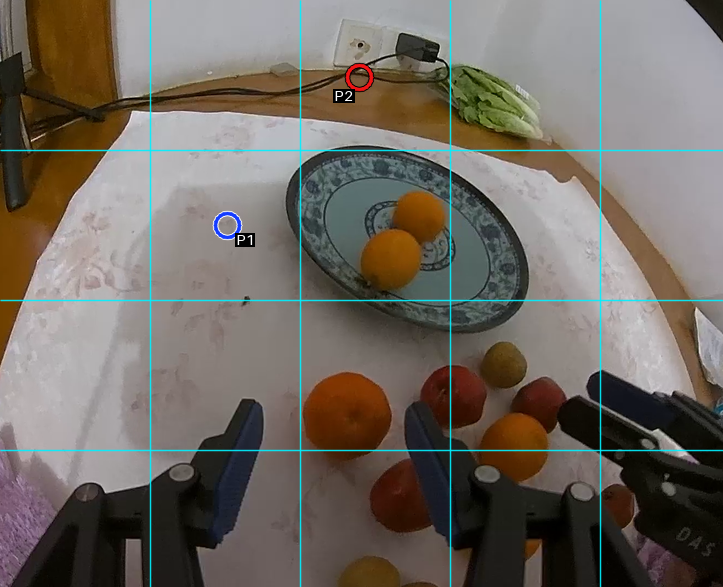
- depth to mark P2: 45.8 centimetres
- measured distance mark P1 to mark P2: 41.1 centimetres
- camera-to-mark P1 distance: 19.6 centimetres
